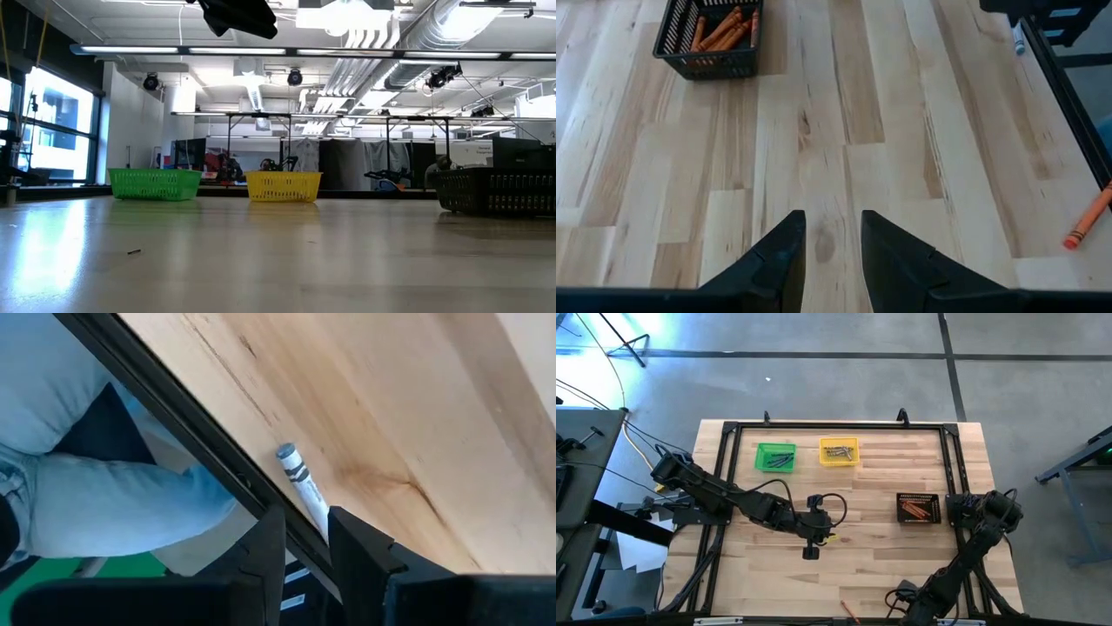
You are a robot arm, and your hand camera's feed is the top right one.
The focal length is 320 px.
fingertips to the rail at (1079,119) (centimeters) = 34.5
